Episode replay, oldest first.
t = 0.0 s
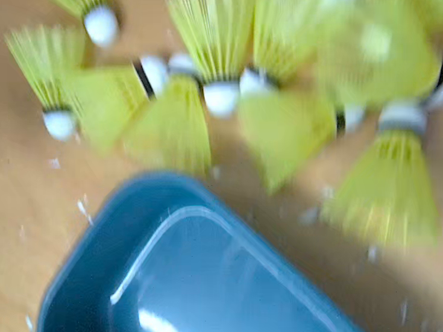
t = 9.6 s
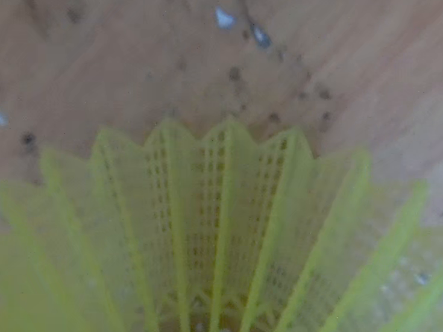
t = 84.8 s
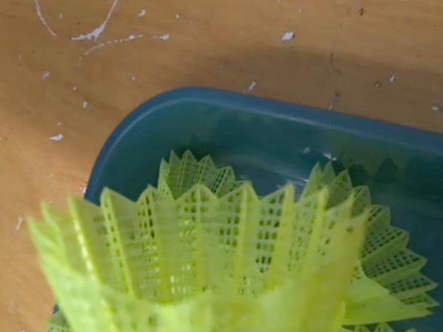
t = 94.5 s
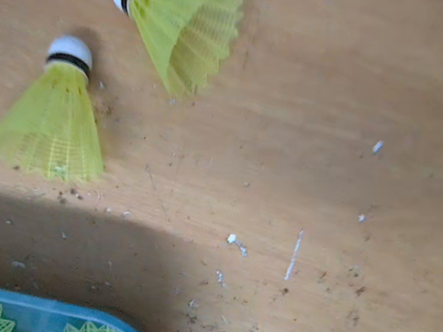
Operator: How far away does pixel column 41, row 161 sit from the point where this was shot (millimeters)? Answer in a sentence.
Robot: From the lens, pixel column 41, row 161 is about 250 millimeters away.
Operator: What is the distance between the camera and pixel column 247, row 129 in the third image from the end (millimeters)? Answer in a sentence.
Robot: Pixel column 247, row 129 in the third image from the end is at a depth of 86 millimeters.
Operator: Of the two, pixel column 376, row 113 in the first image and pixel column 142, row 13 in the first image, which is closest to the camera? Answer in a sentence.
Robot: Between pixel column 142, row 13 in the first image and pixel column 376, row 113 in the first image, the nearer to the camera turns out to be pixel column 376, row 113 in the first image.
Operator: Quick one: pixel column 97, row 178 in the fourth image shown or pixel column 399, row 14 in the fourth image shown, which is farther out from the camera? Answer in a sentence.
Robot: Measured from the camera, the farther of pixel column 399, row 14 in the fourth image shown and pixel column 97, row 178 in the fourth image shown is pixel column 399, row 14 in the fourth image shown.
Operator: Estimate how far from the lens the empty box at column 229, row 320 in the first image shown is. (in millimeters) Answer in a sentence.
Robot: Looking through the camera, the empty box at column 229, row 320 in the first image shown is about 280 millimeters away.
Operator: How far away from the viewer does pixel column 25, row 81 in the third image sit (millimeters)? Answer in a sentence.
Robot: The z-distance from the camera to pixel column 25, row 81 in the third image is 299 millimeters.
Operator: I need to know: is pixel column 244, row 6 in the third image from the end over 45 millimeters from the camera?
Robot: Yes
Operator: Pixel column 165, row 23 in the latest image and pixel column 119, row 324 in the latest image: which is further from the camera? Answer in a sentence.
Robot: Of pixel column 165, row 23 in the latest image and pixel column 119, row 324 in the latest image, the camera is farther from pixel column 165, row 23 in the latest image.
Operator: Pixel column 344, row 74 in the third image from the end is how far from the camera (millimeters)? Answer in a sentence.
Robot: The camera is separated from pixel column 344, row 74 in the third image from the end by 84 millimeters.
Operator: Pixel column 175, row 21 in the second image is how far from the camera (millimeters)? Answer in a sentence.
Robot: The z-distance from the camera to pixel column 175, row 21 in the second image is 84 millimeters.
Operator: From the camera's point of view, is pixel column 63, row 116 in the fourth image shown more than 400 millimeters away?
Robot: No
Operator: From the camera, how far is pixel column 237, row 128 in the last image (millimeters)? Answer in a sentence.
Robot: Pixel column 237, row 128 in the last image has a depth from the camera of 270 millimeters.
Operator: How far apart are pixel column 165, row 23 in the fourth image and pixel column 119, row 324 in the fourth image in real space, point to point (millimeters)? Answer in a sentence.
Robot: The Euclidean distance from pixel column 165, row 23 in the fourth image to pixel column 119, row 324 in the fourth image measures 153 millimeters.
